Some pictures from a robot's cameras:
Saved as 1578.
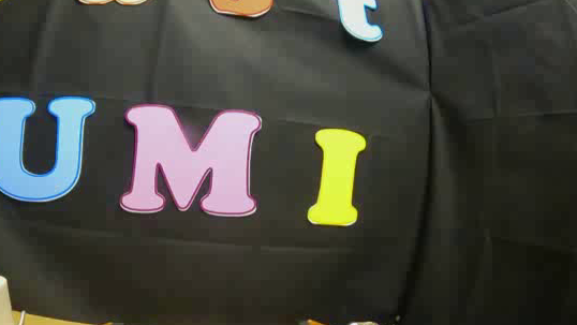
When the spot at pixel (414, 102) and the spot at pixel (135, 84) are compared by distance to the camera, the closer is the spot at pixel (135, 84).
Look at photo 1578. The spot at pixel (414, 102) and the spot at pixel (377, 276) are 62 cm apart.
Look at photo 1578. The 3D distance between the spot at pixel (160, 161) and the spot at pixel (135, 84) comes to 24 cm.
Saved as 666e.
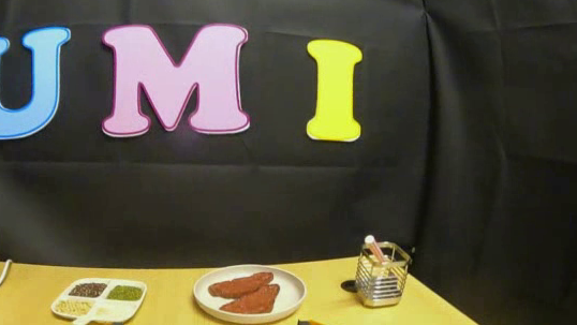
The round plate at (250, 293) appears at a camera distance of 59 cm.
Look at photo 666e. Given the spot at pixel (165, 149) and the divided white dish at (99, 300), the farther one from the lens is the spot at pixel (165, 149).
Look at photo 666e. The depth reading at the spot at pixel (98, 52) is 68 cm.
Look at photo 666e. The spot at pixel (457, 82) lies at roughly 90 cm from the camera.
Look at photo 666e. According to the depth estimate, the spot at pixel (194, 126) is 77 cm from the camera.
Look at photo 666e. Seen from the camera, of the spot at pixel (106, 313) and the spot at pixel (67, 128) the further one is the spot at pixel (67, 128).
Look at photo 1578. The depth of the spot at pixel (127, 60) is 80 cm.
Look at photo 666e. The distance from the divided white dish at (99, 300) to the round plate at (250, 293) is 27 cm.
